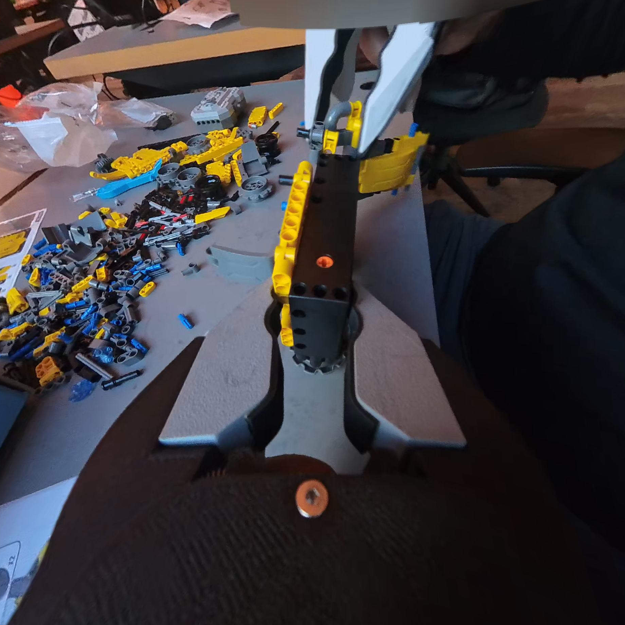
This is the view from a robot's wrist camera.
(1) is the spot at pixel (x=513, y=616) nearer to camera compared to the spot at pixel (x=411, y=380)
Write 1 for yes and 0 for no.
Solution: 1
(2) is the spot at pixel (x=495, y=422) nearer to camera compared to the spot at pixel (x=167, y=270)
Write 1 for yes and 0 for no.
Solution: 1
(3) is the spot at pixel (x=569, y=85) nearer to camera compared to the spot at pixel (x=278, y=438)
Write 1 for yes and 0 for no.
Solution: 0
